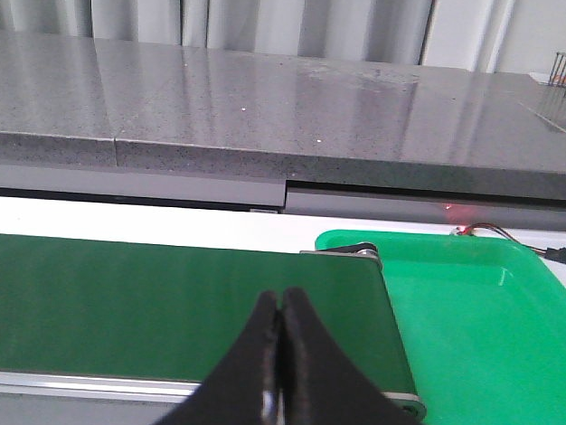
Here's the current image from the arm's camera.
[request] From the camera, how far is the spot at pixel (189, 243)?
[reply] 54.3 cm
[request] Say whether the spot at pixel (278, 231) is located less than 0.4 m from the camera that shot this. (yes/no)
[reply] no
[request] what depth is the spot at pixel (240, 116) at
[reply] 67.7 cm
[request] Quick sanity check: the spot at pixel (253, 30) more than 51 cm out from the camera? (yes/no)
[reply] yes
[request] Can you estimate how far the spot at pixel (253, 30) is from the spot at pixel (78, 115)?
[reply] 59.6 cm
